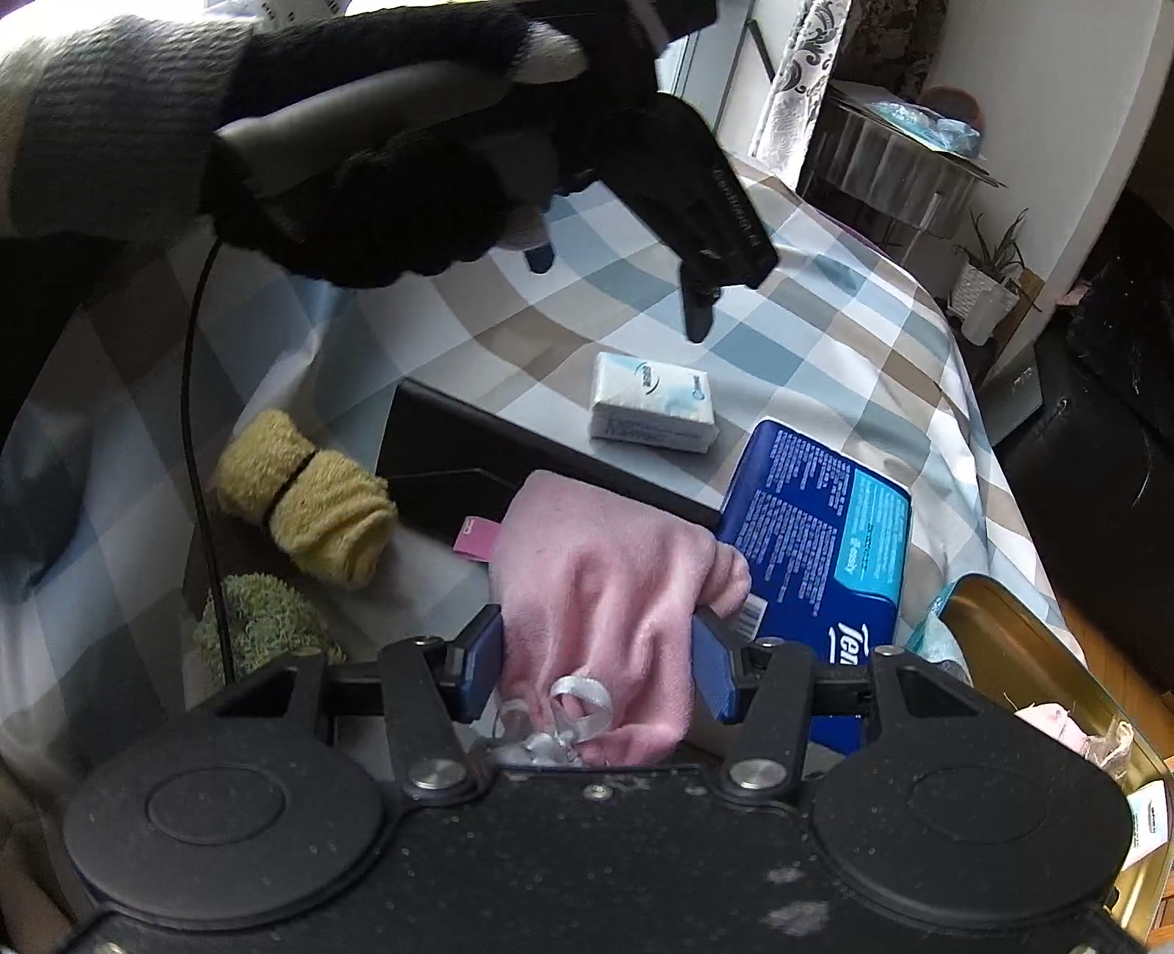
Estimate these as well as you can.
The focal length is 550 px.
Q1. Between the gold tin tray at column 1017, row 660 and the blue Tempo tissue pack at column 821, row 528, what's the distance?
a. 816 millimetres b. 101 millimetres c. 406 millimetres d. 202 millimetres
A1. d

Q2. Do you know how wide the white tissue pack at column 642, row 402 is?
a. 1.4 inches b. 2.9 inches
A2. b

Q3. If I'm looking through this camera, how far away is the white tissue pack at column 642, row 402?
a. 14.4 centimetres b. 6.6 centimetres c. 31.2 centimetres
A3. c

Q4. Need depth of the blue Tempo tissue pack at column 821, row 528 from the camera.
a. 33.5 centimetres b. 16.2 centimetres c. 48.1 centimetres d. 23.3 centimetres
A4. d

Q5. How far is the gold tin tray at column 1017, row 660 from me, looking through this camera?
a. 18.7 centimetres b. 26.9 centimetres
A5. b

